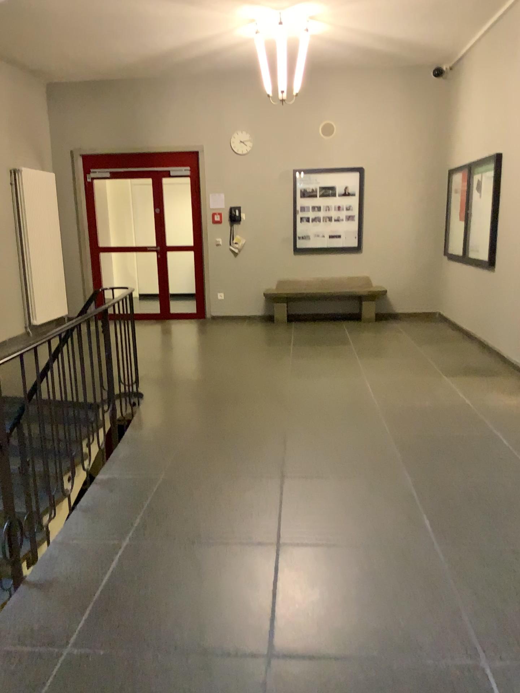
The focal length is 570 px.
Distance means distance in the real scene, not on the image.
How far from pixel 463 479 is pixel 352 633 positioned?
56.4 inches

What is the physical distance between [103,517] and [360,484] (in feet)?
4.46

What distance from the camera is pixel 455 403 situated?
445cm

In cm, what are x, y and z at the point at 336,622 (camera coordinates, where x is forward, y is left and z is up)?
(205, -28, -102)

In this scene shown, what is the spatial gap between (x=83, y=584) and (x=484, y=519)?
1.83m

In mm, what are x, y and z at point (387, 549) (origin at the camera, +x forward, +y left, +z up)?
(2508, -561, -921)

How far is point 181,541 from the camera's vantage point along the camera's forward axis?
2604 millimetres

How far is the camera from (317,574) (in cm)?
234

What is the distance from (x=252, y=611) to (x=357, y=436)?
6.17ft

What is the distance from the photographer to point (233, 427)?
4.02 meters

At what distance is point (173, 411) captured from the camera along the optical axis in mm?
4375

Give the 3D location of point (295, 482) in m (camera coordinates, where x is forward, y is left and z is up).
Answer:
(3.17, -0.20, -0.79)

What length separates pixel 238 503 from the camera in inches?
116

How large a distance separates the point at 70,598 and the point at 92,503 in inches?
31.4

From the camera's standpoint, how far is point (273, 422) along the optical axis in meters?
4.11

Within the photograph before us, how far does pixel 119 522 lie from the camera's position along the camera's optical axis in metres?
2.79

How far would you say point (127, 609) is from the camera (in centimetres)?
215
